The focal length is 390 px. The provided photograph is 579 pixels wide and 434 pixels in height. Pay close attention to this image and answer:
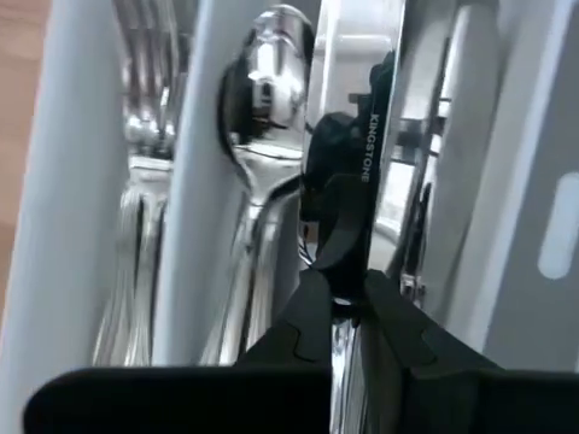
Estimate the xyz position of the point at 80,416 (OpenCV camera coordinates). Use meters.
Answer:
(-0.019, 0.018, 0.036)

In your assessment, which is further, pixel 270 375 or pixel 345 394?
pixel 345 394

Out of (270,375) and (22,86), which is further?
(22,86)

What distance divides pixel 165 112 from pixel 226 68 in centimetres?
3.3

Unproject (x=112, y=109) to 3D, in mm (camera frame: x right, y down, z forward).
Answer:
(-81, -50, 183)

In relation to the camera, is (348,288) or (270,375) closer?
(270,375)

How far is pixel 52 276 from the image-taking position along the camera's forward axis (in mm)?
175

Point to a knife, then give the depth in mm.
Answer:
(358, 144), 109 mm

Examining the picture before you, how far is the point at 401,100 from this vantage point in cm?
14.8

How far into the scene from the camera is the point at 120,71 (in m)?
0.180

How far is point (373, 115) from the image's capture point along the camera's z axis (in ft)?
0.356

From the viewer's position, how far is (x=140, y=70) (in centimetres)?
17.3

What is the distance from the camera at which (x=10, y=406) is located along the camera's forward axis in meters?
0.172

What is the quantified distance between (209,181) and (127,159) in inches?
2.07

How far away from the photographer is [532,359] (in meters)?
0.150

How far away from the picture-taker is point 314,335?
6.7 cm

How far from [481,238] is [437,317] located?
0.121 ft

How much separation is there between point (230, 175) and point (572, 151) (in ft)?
0.460
